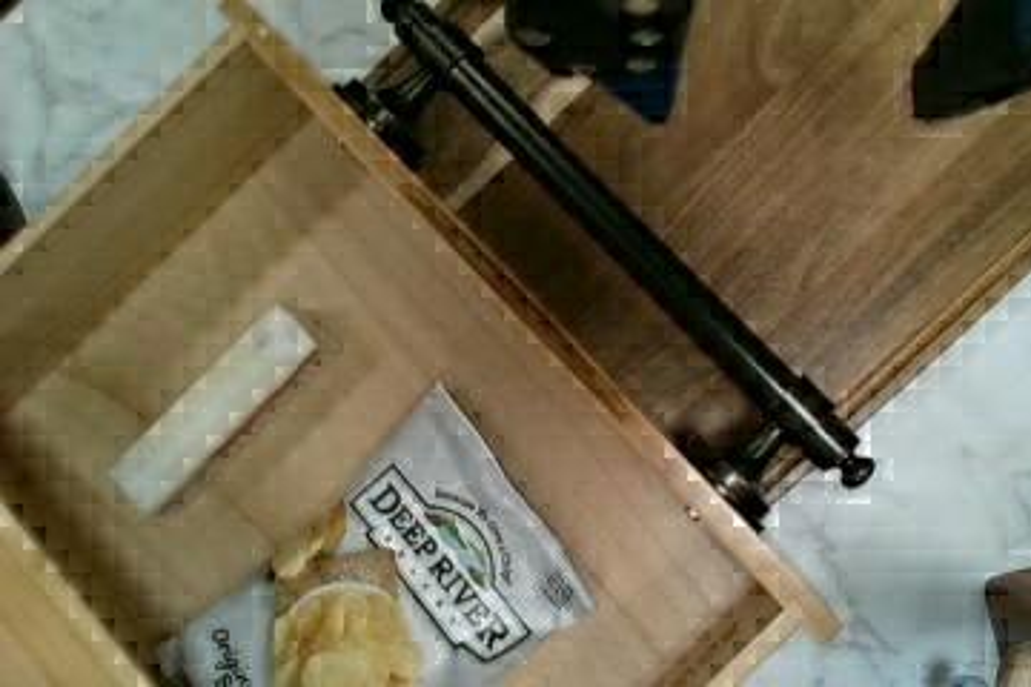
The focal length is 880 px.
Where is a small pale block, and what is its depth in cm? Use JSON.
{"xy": [216, 410], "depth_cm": 42.0}
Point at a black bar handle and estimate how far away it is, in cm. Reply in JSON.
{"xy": [631, 250], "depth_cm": 38.4}
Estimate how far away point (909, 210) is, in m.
0.442
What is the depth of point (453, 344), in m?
0.446
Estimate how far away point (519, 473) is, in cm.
43.6
